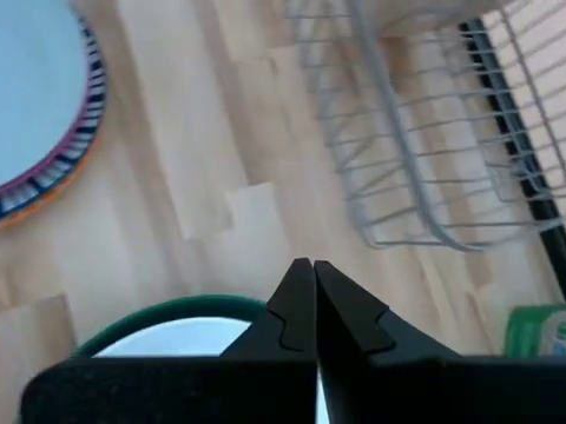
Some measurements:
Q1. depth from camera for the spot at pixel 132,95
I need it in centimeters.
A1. ~32.2 cm

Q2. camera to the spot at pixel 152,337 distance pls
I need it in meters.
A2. ~0.257 m

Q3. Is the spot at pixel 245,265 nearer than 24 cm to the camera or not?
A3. no

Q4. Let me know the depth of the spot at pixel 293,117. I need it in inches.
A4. ~14.7 in

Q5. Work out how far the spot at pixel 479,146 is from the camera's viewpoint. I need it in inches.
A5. ~17.9 in

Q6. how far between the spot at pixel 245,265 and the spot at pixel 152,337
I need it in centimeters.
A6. ~9.6 cm

